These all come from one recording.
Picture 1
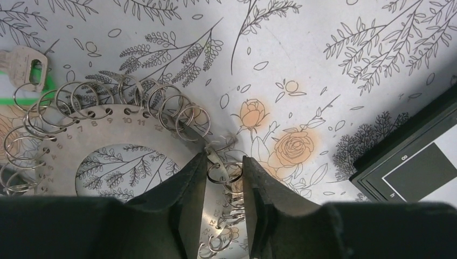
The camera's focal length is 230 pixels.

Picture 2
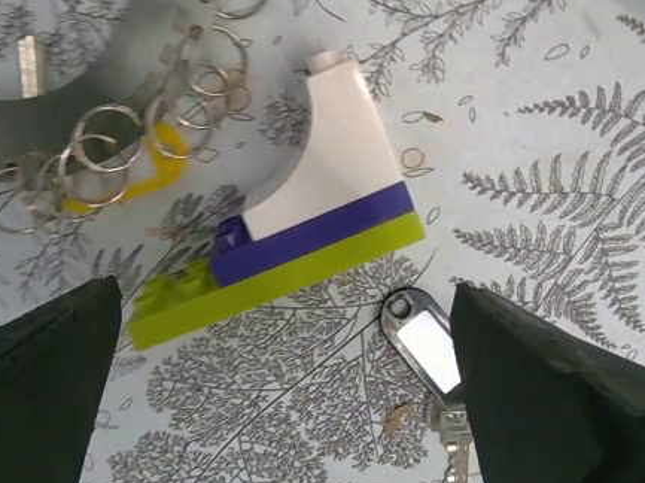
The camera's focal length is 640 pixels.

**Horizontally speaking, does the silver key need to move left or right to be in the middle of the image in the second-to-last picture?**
right

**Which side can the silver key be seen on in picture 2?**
right

